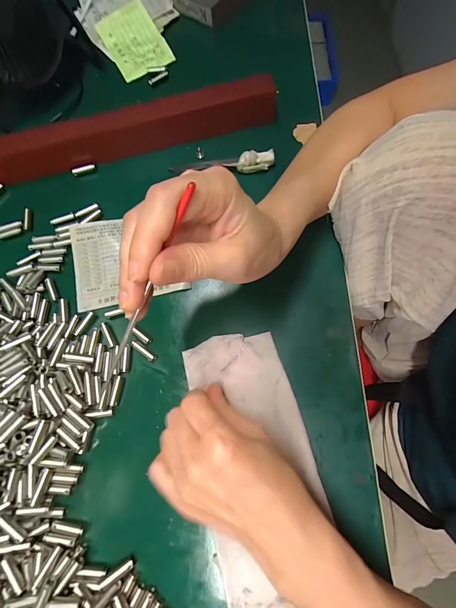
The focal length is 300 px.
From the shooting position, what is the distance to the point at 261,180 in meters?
0.319

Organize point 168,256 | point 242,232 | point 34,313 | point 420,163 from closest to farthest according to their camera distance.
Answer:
point 168,256 < point 242,232 < point 420,163 < point 34,313

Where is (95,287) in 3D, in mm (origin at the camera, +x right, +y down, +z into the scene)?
(-127, -15, 292)

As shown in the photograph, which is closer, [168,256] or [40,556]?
[168,256]

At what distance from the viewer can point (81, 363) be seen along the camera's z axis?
260 mm

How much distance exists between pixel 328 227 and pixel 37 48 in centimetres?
35.8

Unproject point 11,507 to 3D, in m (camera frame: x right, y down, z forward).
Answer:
(-0.164, 0.155, 0.231)

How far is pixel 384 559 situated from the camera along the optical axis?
20.8cm

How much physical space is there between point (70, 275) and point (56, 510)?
0.199 metres

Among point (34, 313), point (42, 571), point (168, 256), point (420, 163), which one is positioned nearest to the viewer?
point (168, 256)

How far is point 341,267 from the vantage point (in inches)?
11.07

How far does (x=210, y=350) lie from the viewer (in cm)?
26.3

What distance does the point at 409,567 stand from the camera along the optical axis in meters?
0.379

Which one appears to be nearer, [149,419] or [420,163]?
[420,163]

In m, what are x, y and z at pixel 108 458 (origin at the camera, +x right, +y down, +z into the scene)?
(-0.099, 0.127, 0.251)

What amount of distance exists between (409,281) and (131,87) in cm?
38.0

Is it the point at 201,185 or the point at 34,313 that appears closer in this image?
the point at 201,185

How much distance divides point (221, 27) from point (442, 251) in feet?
1.256

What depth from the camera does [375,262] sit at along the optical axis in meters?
0.246

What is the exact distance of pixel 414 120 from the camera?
199 millimetres

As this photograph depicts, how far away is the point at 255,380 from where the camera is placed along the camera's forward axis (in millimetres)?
254

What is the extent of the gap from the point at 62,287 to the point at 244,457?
0.753 feet

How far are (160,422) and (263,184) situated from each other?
25.3 centimetres
